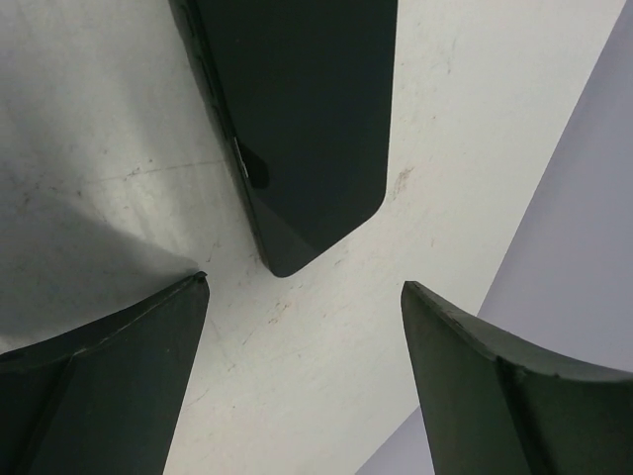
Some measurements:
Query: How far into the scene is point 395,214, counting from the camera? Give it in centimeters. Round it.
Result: The range from the camera to point 395,214 is 24 cm.
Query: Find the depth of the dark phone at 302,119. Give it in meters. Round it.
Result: From the lens, the dark phone at 302,119 is about 0.14 m away.
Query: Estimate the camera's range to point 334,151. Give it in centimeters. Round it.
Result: The camera is separated from point 334,151 by 16 cm.
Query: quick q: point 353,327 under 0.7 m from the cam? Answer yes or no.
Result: Yes.
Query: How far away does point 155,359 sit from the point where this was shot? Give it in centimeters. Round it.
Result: The z-distance from the camera to point 155,359 is 11 cm.
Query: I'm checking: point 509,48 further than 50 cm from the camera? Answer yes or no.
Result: No.
